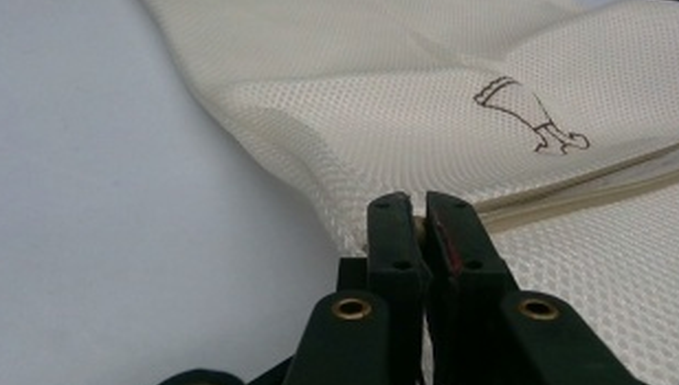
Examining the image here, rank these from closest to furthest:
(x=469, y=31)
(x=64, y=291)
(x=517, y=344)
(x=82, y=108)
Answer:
(x=517, y=344) < (x=64, y=291) < (x=82, y=108) < (x=469, y=31)

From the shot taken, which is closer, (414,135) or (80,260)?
(80,260)

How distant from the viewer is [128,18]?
0.327 metres

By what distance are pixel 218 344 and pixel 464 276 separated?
0.434 feet

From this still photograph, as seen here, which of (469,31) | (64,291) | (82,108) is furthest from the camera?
(469,31)

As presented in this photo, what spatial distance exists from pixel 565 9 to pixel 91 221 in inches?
17.61

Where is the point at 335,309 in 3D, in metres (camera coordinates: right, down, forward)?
(-0.001, 0.018, 0.072)

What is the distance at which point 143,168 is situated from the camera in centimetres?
23.7

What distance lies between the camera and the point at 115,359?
0.564ft

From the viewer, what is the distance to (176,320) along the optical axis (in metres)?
0.186

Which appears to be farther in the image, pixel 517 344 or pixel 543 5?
pixel 543 5

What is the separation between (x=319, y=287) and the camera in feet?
0.676

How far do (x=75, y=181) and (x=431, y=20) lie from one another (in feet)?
0.953

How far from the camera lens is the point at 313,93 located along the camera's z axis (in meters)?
0.265

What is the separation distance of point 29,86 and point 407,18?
0.869ft

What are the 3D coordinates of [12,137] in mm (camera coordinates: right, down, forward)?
(-156, -26, 237)

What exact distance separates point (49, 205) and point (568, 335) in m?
0.218

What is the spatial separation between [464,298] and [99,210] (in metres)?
0.188

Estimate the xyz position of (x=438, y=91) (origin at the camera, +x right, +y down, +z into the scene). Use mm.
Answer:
(62, -62, 293)

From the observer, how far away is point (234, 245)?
214 mm

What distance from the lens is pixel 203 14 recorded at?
33.4 centimetres

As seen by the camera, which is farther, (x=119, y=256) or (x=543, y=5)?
(x=543, y=5)

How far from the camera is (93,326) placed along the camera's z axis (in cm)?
17.9
